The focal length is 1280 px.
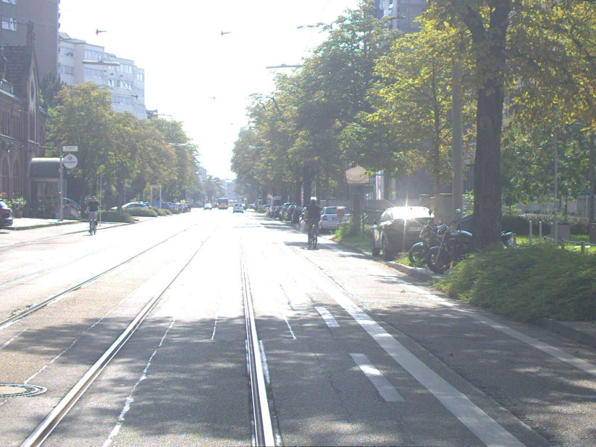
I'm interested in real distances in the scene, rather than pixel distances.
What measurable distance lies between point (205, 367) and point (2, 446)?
409cm

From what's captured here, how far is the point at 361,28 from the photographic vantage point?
180 feet

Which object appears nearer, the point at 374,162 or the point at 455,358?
the point at 455,358

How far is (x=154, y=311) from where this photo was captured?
1826cm

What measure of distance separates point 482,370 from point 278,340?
311 centimetres

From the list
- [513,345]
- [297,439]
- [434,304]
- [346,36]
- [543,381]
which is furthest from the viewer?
[346,36]

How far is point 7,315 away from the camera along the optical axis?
56.6 feet

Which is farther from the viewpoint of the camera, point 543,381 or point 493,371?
point 493,371

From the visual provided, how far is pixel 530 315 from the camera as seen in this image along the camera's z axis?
18.4m

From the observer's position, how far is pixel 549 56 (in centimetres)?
2378

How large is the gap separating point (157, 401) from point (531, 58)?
1636cm

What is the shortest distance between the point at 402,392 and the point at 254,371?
1.84 meters

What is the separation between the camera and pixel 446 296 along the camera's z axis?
23.3 meters

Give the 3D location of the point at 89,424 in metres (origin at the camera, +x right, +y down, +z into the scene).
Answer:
(-1.45, 1.39, 8.92)

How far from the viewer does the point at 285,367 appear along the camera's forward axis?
12.0 m

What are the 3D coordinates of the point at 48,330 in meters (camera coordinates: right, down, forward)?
(-2.97, 1.27, 15.26)

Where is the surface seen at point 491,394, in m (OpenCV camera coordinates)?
(1.61, 1.41, 10.56)

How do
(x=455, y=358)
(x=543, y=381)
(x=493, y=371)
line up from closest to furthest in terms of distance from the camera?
(x=543, y=381)
(x=493, y=371)
(x=455, y=358)

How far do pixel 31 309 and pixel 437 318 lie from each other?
18.8ft

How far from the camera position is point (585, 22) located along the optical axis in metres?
24.9

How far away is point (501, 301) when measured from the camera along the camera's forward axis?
20.5m

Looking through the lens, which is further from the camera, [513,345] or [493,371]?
[513,345]

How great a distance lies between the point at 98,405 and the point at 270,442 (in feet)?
6.12
